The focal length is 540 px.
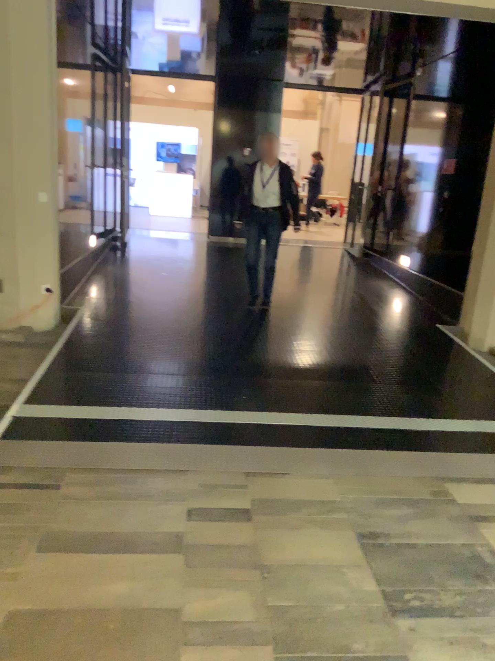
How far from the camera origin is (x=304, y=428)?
3357mm

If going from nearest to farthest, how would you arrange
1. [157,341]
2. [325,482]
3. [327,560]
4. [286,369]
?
[327,560] → [325,482] → [286,369] → [157,341]

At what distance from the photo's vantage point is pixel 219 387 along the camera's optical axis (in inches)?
151

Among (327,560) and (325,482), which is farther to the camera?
(325,482)

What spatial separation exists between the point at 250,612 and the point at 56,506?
105 cm

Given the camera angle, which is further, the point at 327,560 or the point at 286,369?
the point at 286,369

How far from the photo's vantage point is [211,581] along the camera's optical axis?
6.84ft

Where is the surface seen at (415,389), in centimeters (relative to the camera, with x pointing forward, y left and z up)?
(401, -123, -45)

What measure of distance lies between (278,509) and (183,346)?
2193 mm

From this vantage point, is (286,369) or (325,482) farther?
(286,369)

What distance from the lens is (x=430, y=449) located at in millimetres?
3248

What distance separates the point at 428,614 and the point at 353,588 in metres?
0.28

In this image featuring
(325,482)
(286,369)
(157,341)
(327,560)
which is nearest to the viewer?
(327,560)

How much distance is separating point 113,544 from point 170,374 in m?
1.82

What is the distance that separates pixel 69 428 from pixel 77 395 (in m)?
0.41

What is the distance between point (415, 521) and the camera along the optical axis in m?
2.56

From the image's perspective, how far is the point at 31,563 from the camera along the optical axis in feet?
6.93

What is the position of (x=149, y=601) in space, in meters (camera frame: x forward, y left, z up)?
(1.96, 0.36, -0.99)

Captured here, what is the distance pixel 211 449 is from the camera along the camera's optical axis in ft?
10.1

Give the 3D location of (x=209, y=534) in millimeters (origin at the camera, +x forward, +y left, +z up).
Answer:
(2357, 173, -894)

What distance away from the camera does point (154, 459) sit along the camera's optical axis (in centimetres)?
293

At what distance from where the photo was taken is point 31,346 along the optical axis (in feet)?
15.0

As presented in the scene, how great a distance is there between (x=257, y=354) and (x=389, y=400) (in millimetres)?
1201
